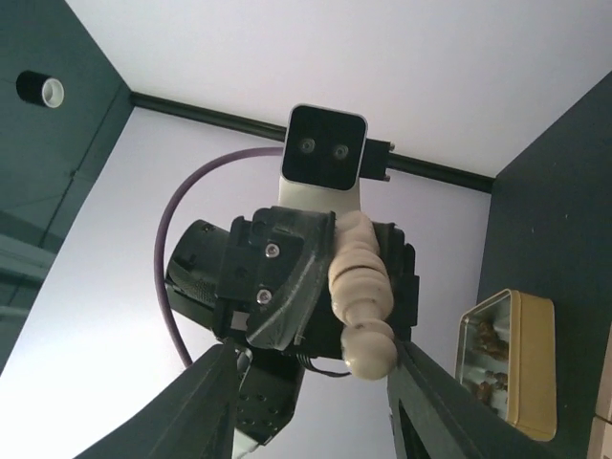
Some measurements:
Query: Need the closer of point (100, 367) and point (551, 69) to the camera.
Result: point (551, 69)
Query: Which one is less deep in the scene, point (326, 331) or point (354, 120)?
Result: point (326, 331)
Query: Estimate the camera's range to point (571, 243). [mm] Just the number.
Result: 498
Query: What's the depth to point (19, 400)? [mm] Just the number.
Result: 784
